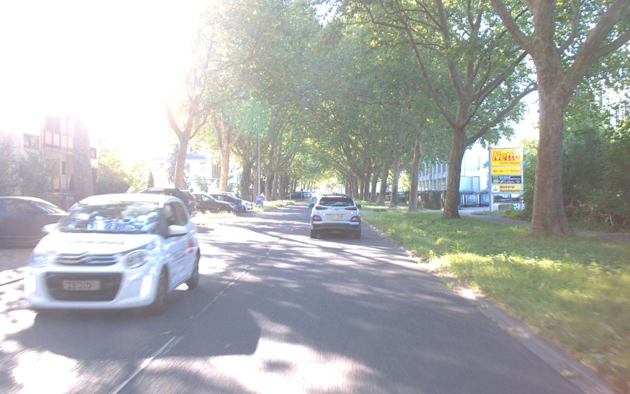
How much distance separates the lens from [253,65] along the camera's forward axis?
134 feet

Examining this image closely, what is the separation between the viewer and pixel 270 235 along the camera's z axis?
2463 cm

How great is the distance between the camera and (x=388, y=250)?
1818cm

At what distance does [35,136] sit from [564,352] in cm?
3870

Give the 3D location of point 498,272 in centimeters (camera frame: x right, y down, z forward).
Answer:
(313, 122, 1080)

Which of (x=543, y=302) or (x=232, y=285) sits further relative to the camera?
(x=232, y=285)

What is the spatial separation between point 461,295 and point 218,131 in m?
46.6

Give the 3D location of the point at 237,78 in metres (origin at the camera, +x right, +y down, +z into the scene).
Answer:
(-4.51, -6.59, 37.44)

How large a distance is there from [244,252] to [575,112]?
20285mm

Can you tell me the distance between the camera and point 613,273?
1045 cm

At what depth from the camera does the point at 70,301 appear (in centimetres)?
821

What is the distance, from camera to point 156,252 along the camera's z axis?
8.50 metres

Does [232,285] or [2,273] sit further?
[2,273]

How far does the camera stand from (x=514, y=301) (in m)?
8.20

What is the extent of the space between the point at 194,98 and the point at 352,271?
2817cm

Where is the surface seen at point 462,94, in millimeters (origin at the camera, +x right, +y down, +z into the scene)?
(7812, -5175, 33557)

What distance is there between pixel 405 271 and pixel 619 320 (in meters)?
6.44

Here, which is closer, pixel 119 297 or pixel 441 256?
pixel 119 297

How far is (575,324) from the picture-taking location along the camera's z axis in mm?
6699

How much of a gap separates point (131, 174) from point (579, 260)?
146ft

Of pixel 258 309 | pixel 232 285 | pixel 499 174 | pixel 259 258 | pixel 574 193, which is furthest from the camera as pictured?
pixel 499 174

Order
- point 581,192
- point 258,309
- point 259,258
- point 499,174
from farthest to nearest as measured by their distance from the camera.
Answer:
point 499,174 → point 581,192 → point 259,258 → point 258,309

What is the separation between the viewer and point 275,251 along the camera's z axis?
17.2 meters
